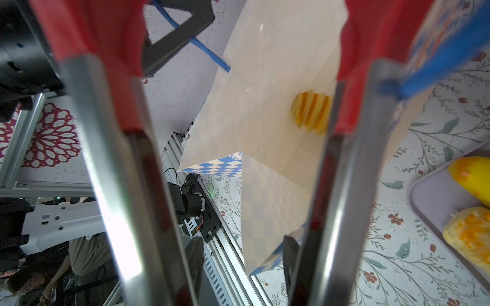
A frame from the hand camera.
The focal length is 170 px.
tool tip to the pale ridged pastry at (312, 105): 26.8 centimeters
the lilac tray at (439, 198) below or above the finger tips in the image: above
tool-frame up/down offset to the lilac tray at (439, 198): down: 8.3 centimeters
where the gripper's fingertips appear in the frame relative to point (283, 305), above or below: above
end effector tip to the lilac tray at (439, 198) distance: 32.2 centimeters
